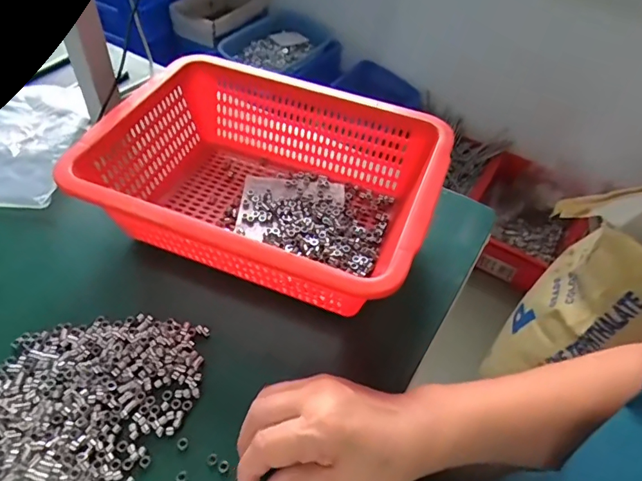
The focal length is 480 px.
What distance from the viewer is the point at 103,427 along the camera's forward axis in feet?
1.18

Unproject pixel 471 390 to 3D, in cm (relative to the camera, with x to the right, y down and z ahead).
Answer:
(10.8, 10.8, 34.7)

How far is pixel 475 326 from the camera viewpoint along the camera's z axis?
158.2 cm

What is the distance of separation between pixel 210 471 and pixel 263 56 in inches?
65.20

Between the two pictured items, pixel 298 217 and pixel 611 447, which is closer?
pixel 611 447

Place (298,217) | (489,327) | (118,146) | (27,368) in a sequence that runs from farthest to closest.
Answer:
(489,327), (298,217), (118,146), (27,368)

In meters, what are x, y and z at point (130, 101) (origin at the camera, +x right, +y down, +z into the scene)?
(-0.188, -0.138, 0.480)

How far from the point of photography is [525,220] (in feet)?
5.55

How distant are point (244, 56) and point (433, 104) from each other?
0.79 metres

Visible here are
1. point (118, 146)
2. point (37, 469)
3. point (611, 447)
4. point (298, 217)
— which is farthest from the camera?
point (298, 217)

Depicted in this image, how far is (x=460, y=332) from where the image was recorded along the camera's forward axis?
1.62 m

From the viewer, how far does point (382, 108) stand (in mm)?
491

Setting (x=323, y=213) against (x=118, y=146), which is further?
(x=323, y=213)

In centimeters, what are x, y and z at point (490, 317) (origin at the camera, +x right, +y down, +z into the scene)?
(53.9, 24.6, 154.0)

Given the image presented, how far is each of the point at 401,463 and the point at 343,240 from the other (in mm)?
225

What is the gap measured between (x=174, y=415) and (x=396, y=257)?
0.21 meters

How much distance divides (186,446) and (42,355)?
14.6cm

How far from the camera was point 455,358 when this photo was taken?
1658mm

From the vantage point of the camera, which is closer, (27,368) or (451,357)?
(27,368)

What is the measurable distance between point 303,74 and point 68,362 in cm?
169.7

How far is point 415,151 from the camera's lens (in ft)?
1.65

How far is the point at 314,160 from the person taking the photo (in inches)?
21.78

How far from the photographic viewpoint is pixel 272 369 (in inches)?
15.54
